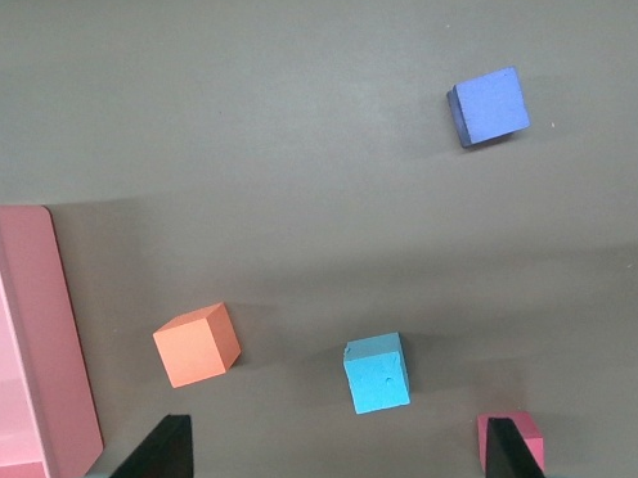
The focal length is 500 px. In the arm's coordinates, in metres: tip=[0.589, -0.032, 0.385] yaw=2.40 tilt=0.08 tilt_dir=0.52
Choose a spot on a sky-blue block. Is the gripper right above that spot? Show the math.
Sky-blue block: at (373, 360)
Going straight down, the gripper lands at: (372, 238)
Gap right in the image ≈ 0.000 m
Gap up in the image ≈ -0.114 m
Image right, in the arm's axes = (cos(yaw), sin(yaw)) = (cos(2.40), sin(2.40)) = (-0.737, 0.675)
Image up, in the arm's axes = (-sin(yaw), cos(yaw)) = (-0.675, -0.737)
Move = gap right × image right + gap up × image up = 0.000 × (-0.737, 0.675) + (-0.114) × (-0.675, -0.737) = (0.077, 0.084) m
Goal = tip + move = (0.589, -0.032) + (0.077, 0.084) = (0.666, 0.052) m
Distance to move = √(0.077² + 0.084²) = 0.114 m
Lined up (within 0.02 m)? 0.114 ≥ 0.02, so no
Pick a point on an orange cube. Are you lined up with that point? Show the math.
Orange cube: at (198, 347)
Going straight down, the gripper lands at: (372, 238)
Gap right in the image ≈ -0.179 m
Gap up in the image ≈ -0.100 m
Image right, in the arm's axes = (cos(yaw), sin(yaw)) = (cos(2.40), sin(2.40)) = (-0.737, 0.675)
Image up, in the arm's axes = (-sin(yaw), cos(yaw)) = (-0.675, -0.737)
Move = gap right × image right + gap up × image up = -0.179 × (-0.737, 0.675) + (-0.100) × (-0.675, -0.737) = (0.199, -0.047) m
Goal = tip + move = (0.589, -0.032) + (0.199, -0.047) = (0.788, -0.079) m
Distance to move = √(0.199² + (-0.047)²) = 0.204 m
Lined up (within 0.02 m)? 0.204 ≥ 0.02, so no
